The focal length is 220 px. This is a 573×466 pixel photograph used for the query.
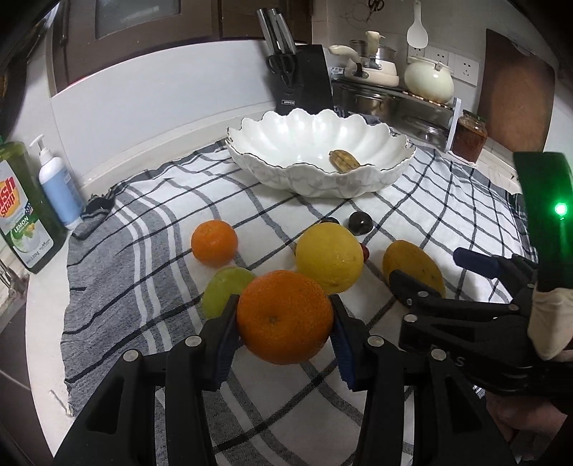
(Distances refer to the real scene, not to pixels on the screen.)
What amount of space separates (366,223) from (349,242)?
7.7 centimetres

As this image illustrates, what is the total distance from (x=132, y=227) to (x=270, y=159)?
24.3 centimetres

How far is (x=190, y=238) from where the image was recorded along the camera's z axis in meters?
0.236

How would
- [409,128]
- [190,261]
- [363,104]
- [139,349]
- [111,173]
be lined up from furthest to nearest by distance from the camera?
[409,128] → [363,104] → [111,173] → [190,261] → [139,349]

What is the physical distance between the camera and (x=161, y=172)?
354 millimetres

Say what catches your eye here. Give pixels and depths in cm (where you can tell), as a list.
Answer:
- big yellow citrus (330,257): 15.3 cm
- knife block (304,82): 41.6 cm
- pump bottle (59,186)
- white scalloped bowl (272,158)
- checked cloth (161,323): 16.2 cm
- small yellowish-brown fruit (344,160): 29.7 cm

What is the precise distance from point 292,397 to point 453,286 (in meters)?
0.191

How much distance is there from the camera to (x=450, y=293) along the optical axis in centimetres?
17.3

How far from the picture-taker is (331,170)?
322 mm

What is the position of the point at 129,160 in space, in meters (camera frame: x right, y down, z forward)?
(-0.310, -0.166, 0.339)

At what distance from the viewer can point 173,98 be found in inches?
13.61

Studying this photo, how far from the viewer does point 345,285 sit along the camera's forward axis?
15.8 centimetres

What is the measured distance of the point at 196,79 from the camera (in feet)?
1.150

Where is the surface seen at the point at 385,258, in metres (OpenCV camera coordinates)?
(0.090, 0.013, 0.181)

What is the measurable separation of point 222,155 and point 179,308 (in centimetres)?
30.9

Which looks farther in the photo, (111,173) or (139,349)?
(111,173)

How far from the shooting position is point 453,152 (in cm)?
46.0

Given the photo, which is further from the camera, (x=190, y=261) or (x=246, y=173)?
(x=246, y=173)
